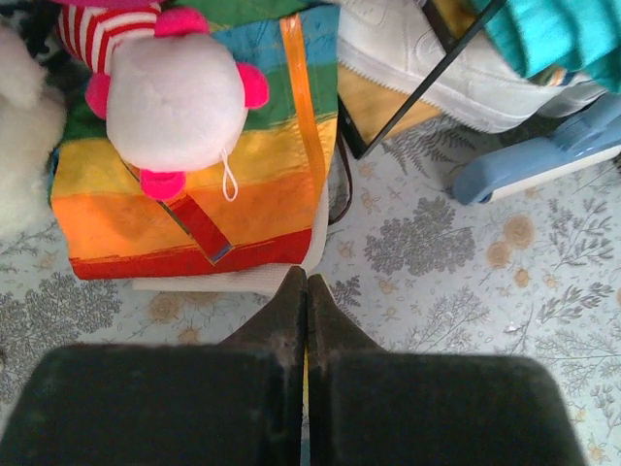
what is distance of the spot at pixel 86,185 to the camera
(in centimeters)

32.1

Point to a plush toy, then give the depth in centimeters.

176,97, 28.5cm

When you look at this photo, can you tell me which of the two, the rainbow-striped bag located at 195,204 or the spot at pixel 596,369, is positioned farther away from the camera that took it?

spot at pixel 596,369

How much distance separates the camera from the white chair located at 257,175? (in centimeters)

can't see any white chair

